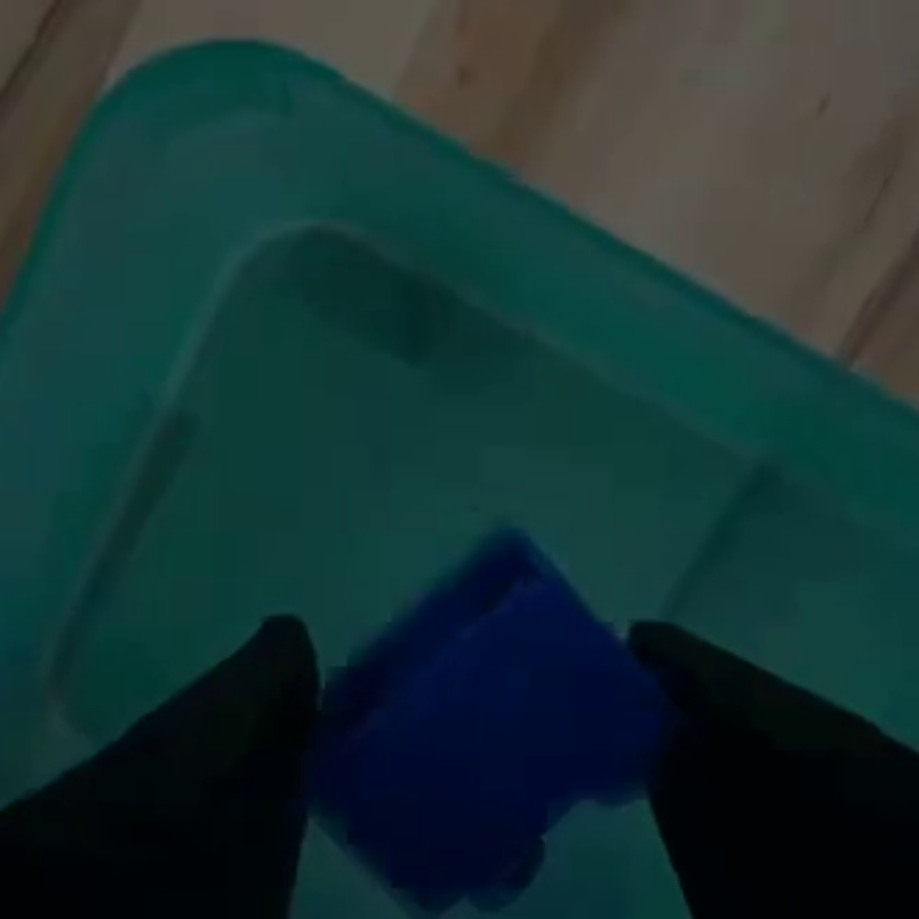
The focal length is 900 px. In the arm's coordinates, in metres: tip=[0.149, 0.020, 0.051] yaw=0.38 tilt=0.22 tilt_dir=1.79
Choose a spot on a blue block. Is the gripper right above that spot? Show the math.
Blue block: pixel (481, 726)
Spot straight below the gripper: (481, 665)
Error right in the picture ≈ -0.002 m
Error up in the picture ≈ 0.002 m
Picture right, in the arm's axes = (cos(yaw), sin(yaw)) = (cos(0.38), sin(0.38)) = (0.929, 0.371)
Picture up, in the arm's axes = (-sin(yaw), cos(yaw)) = (-0.371, 0.929)
Move = error right × picture right + error up × picture up = -0.002 × (0.929, 0.371) + 0.002 × (-0.371, 0.929) = (-0.003, 0.001) m
New position = tip + move = (0.149, 0.020) + (-0.003, 0.001) = (0.146, 0.021) m
Length of the move = √((-0.003)² + 0.001²) = 0.003 m
Lined up (within 0.02 m)? 0.003 < 0.02, so yes
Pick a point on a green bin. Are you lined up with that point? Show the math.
Green bin: pixel (59, 417)
Spot straight below the gripper: (481, 665)
Error right in the picture ≈ -0.070 m
Error up in the picture ≈ 0.029 m
Picture right, in the arm's axes = (cos(yaw), sin(yaw)) = (cos(0.38), sin(0.38)) = (0.929, 0.371)
Picture up, in the arm's axes = (-sin(yaw), cos(yaw)) = (-0.371, 0.929)
Move = error right × picture right + error up × picture up = -0.070 × (0.929, 0.371) + 0.029 × (-0.371, 0.929) = (-0.076, 0.001) m
New position = tip + move = (0.149, 0.020) + (-0.076, 0.001) = (0.073, 0.021) m
Length of the move = √((-0.076)² + 0.001²) = 0.076 m
Lined up (within 0.02 m)? 0.076 ≥ 0.02, so no
